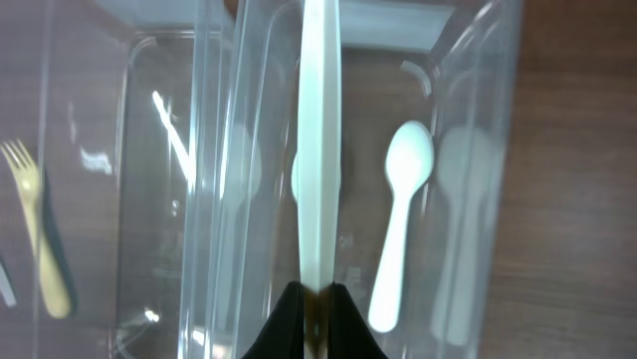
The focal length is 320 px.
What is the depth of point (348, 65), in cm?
24.9
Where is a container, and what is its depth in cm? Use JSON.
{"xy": [430, 50], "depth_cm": 24.2}
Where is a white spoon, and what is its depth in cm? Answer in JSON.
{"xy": [410, 153], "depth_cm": 23.3}
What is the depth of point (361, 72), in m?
0.248
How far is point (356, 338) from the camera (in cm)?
6.1
